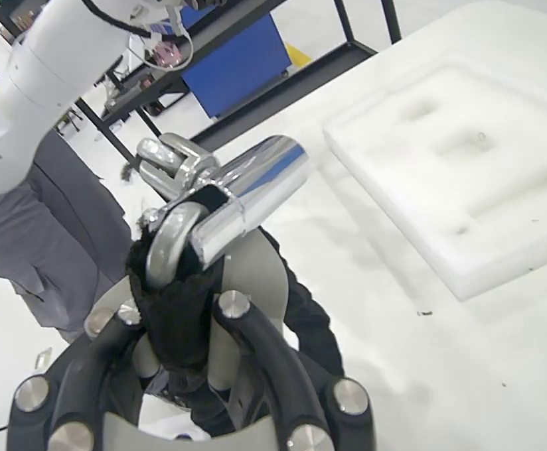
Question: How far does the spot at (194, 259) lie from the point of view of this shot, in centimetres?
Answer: Maybe 7.8 cm.

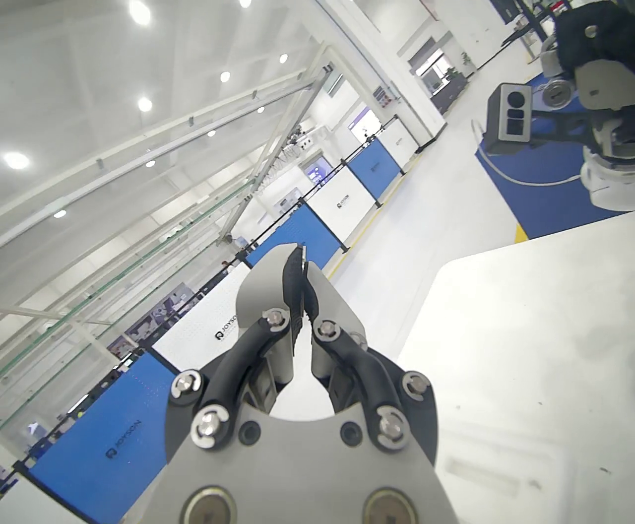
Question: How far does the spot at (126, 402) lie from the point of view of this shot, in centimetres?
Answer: Maybe 219.6 cm.

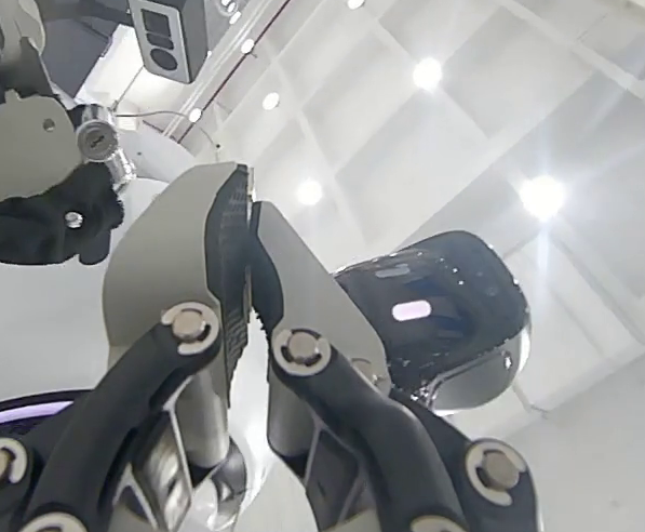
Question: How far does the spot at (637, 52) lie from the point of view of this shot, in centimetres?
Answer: Maybe 446.0 cm.

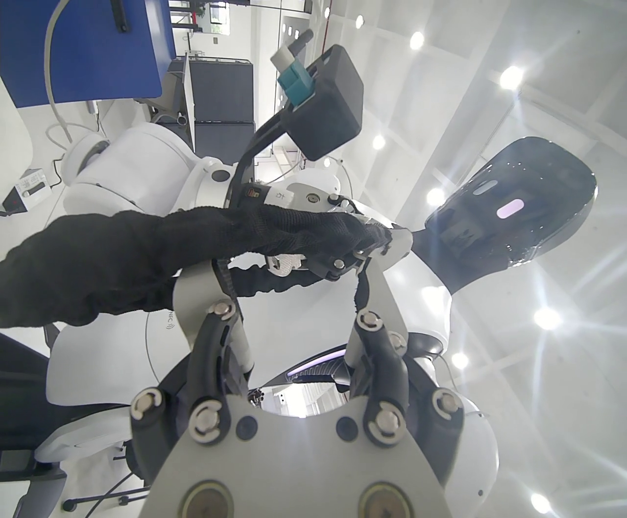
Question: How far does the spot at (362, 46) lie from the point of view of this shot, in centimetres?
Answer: Maybe 480.2 cm.

